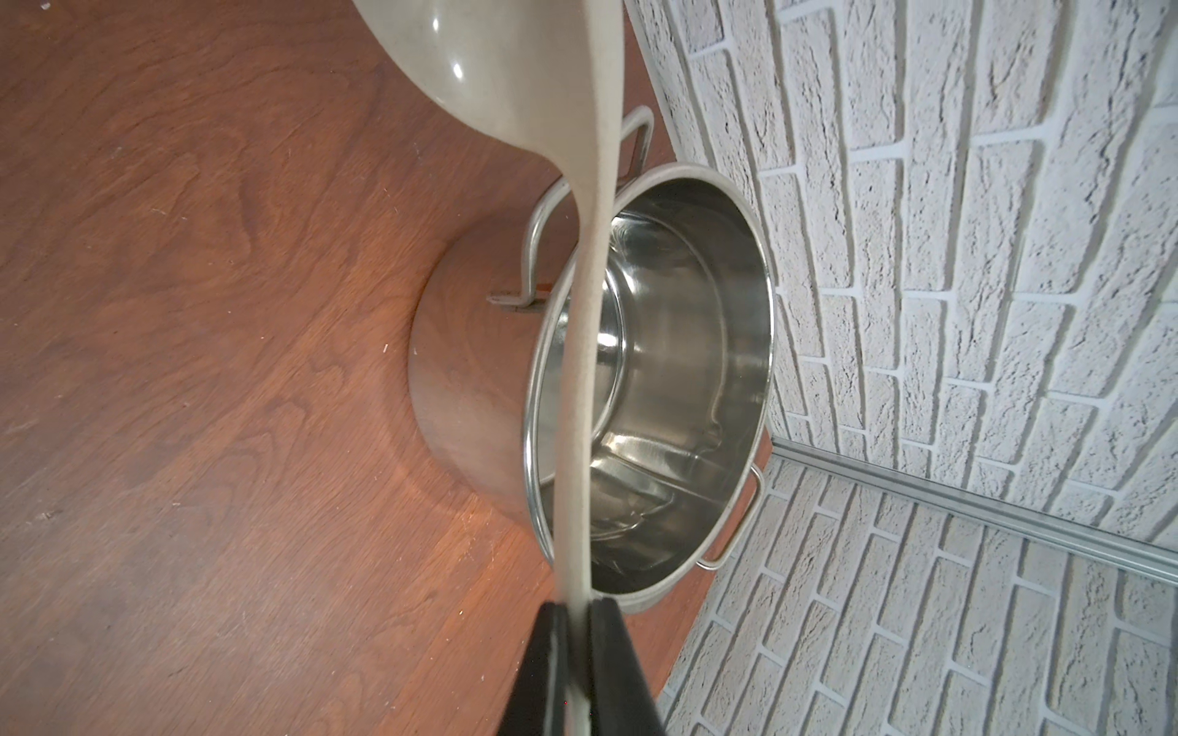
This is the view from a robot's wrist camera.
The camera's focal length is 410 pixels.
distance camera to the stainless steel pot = 39.3 cm
